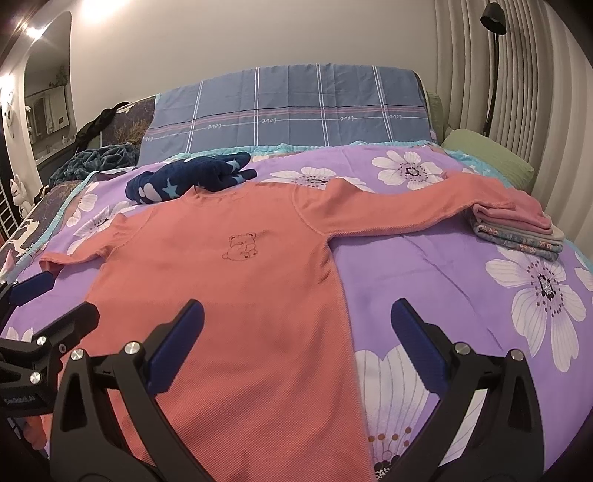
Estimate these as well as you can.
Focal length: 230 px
Point x=268, y=352 vs the green pillow located at x=485, y=155: is the first one farther from the camera?
No.
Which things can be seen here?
There is a long-sleeved top, a stack of folded fabric, a dark blue bundle with stars, a floral bedspread, pillows, a curtain, a lamp and black gripper arms.
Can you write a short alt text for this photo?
Robot grippers reach toward clothing laid out on a bed in a bedroom.
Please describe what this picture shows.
A coral long-sleeved top is spread out on a purple floral bedspread, with folded items near one sleeve and black robotic grippers in the foreground.
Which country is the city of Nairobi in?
Kenya
